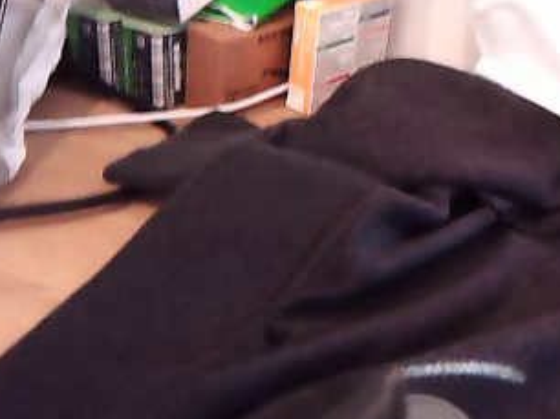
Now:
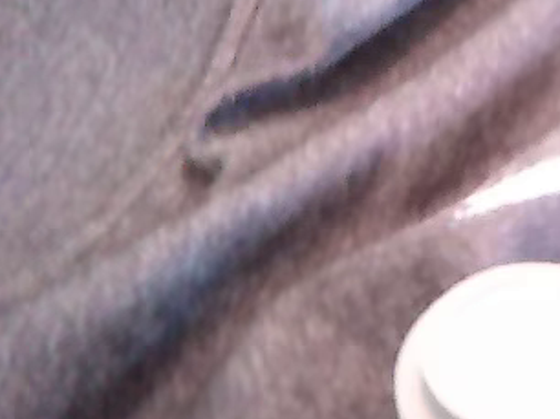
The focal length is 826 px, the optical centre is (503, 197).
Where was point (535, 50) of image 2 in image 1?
[465, 305]
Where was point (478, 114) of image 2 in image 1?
[426, 333]
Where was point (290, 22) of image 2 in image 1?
[338, 268]
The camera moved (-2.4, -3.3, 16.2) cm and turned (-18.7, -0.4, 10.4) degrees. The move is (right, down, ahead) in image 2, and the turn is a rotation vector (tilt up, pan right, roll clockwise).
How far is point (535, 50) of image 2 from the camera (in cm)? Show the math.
In image 1: (465, 305)
Lens distortion: small
Without the rotation = (465, 305) rotated by (18.7, 0.4, -10.4) degrees = (466, 39)
Disparity in x = 466 - 535 = -69 px
Pixels from centre = 466 - 503 = -37 px
Depth = (focal length · move right - pixels from centre · move ahead) / disparity = (826 · (-2.4) - (-37) · 16.2) / (-69) = (-1982.4 - (-599.4)) / (-69) = -1383 / (-69) = 20.0 cm
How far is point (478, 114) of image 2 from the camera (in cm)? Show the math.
In image 1: (426, 333)
Lens distortion: small
Without the rotation = (426, 333) rotated by (18.7, 0.4, -10.4) degrees = (433, 74)
Disparity in x = 433 - 478 = -45 px
Pixels from centre = 433 - 503 = -70 px
Depth = (focal length · move right - pixels from centre · move ahead) / disparity = (826 · (-2.4) - (-70) · 16.2) / (-45) = (-1982.4 - (-1134)) / (-45) = -848.4 / (-45) = 18.9 cm
